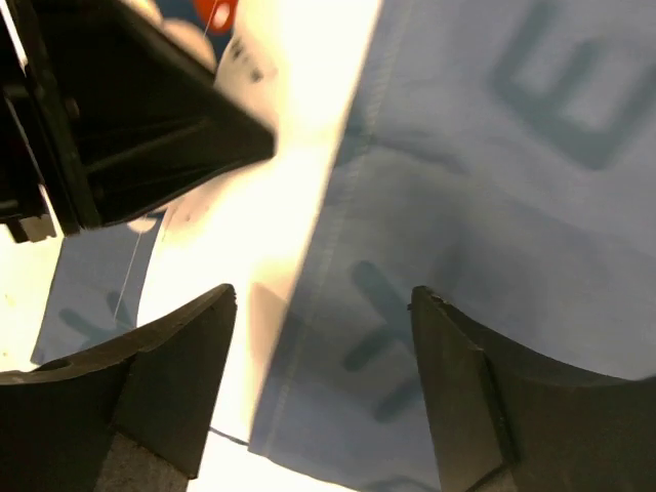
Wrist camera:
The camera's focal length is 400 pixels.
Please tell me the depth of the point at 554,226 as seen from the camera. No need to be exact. 144 millimeters
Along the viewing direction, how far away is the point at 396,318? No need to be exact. 168 millimeters
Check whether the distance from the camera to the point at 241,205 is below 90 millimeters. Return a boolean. false
